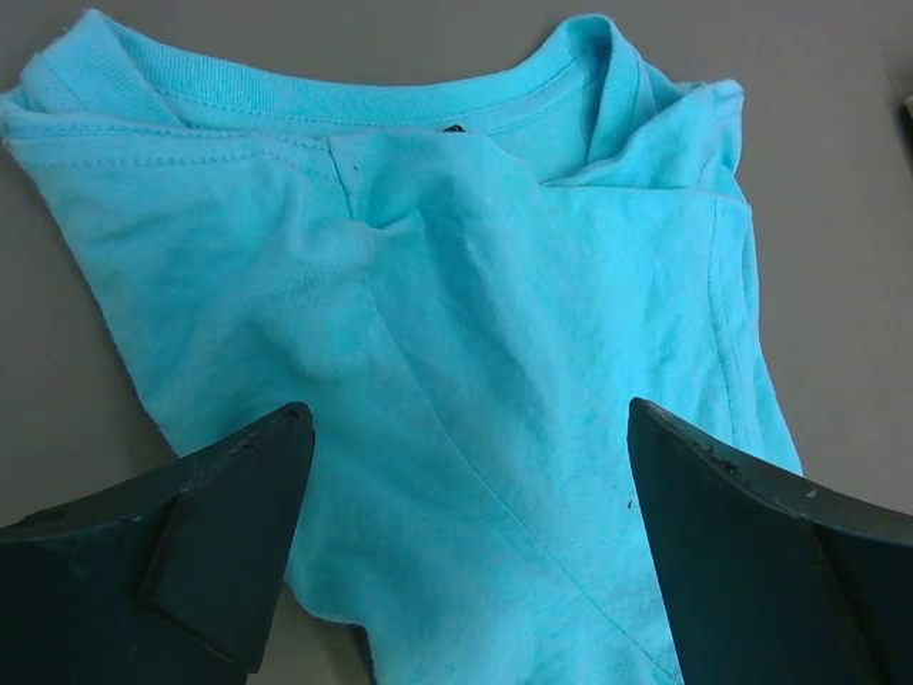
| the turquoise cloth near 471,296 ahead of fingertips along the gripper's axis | 3.7 centimetres. |
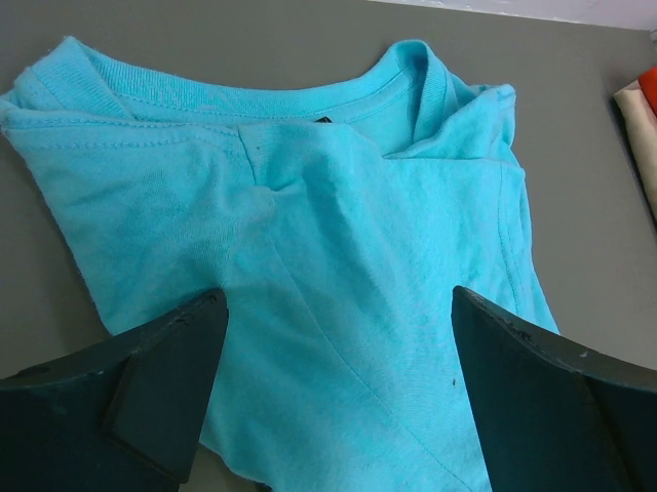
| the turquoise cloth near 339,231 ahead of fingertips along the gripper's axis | 3.2 centimetres. |
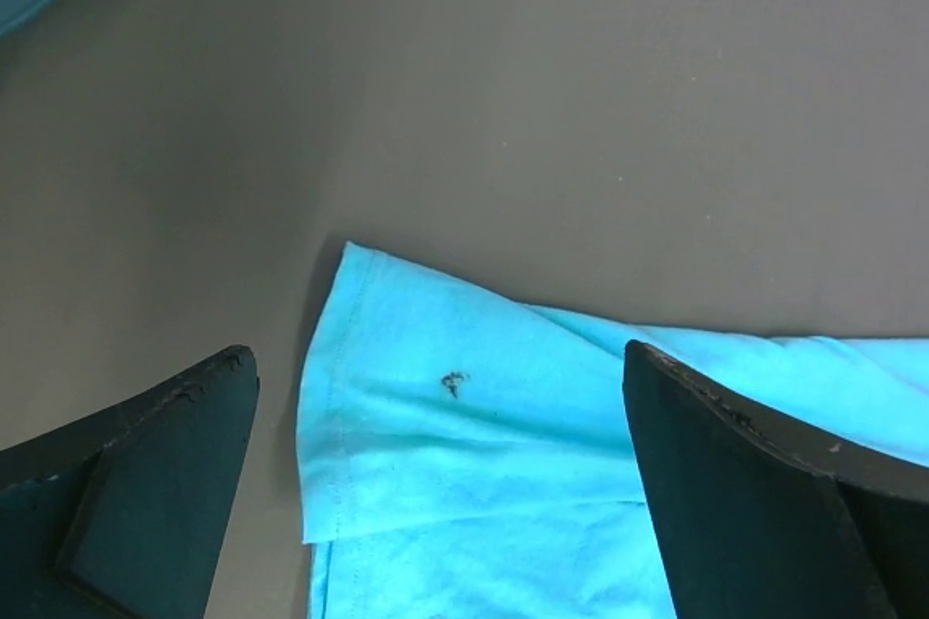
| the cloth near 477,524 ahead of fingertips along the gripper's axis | 1.7 centimetres. |
